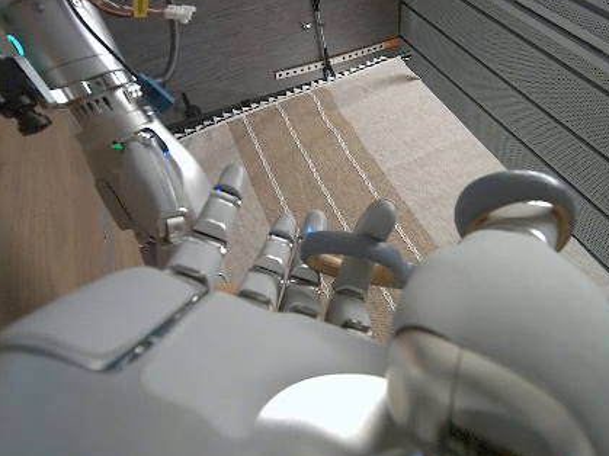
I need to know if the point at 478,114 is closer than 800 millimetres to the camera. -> no
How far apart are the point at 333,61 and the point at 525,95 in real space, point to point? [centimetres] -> 118.7 centimetres
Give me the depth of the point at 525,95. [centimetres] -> 138.5 centimetres
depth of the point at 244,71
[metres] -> 1.974 metres
